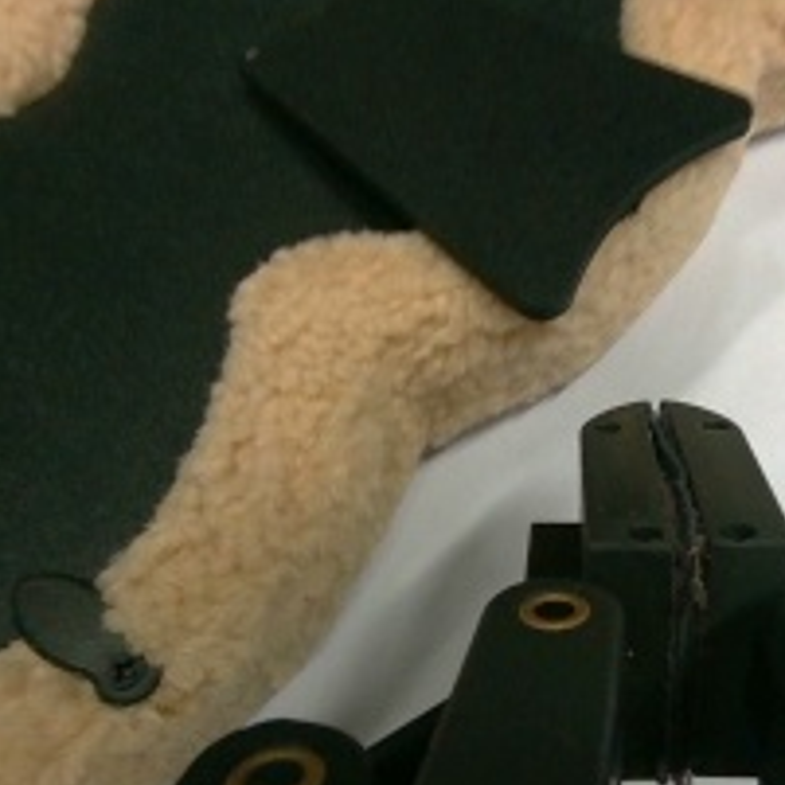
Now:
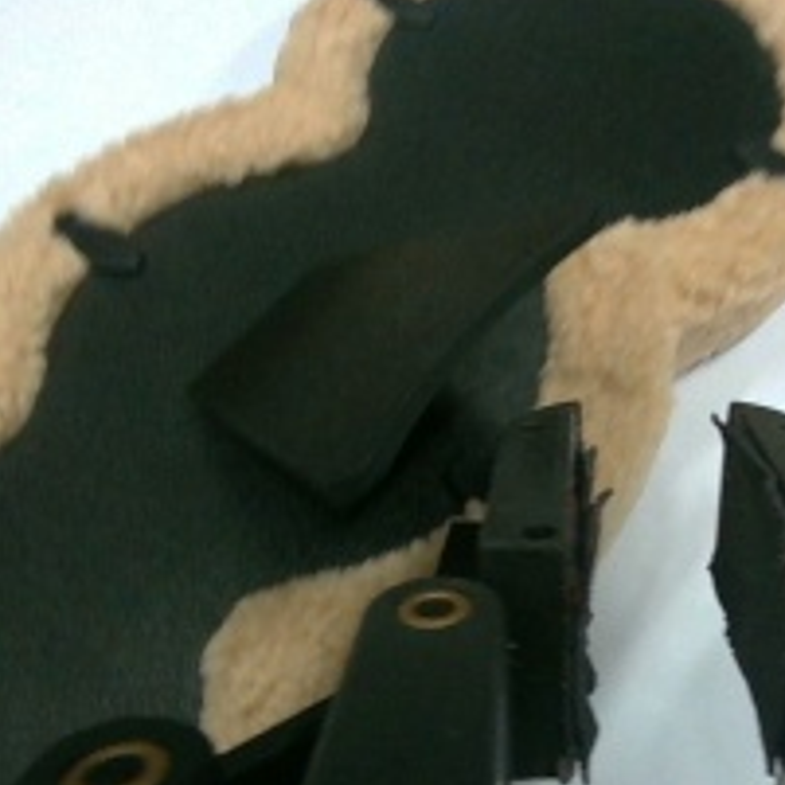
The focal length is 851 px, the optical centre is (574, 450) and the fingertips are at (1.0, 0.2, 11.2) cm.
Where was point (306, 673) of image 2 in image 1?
[344, 317]
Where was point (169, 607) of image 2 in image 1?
[202, 255]
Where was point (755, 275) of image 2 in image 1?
out of view
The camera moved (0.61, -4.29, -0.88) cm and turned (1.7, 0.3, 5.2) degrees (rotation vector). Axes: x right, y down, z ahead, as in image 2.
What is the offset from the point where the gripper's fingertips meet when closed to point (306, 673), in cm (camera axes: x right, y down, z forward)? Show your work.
Match in image 1: (344, 317)
Lens distortion: small
Without the rotation = (344, 317) rotated by (-1.7, -0.3, -5.2) degrees = (330, 364)
Disparity in y = 364 - 673 = -309 px
Pixels from centre = 364 - 450 = -86 px
Depth = (focal length * move down - pixels from centre * move ahead) / disparity = (851 * (-4.29) - (-86) * (-0.88)) / (-309) = (-3650.79 - 75.68) / (-309) = -3726.47 / (-309) = 12.1 cm
Right of the camera = (x - centre x) * depth / focal length = (306 - 574) * 12.1 / 851 = -3.8 cm
Down from the camera = (y - centre y) * depth / focal length = (673 - 450) * 12.1 / 851 = 3.2 cm
Offset = (right, down, depth) - fingertips = (-3.8, 3.2, 12.1) - (1.0, 0.2, 11.2) = (-4.8, 3.0, 0.9) cm
Is that point where the fingertips would close? no
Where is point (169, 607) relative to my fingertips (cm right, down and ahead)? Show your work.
Match in image 1: (202, 255)
Lens distortion: small
Without the rotation = (202, 255) rotated by (-1.7, -0.3, -5.2) degrees = (184, 315)
Disparity in y = 315 - 607 = -292 px
Pixels from centre = 315 - 450 = -135 px
Depth = (focal length * move down - pixels from centre * move ahead) / disparity = (851 * (-4.29) - (-135) * (-0.88)) / (-292) = (-3650.79 - 118.8) / (-292) = -3769.59 / (-292) = 12.9 cm
Right of the camera = (x - centre x) * depth / focal length = (169 - 574) * 12.9 / 851 = -6.1 cm
Down from the camera = (y - centre y) * depth / focal length = (607 - 450) * 12.9 / 851 = 2.4 cm
Offset = (right, down, depth) - fingertips = (-6.1, 2.4, 12.9) - (1.0, 0.2, 11.2) = (-7.1, 2.2, 1.7) cm
Is that point where the fingertips would close? no
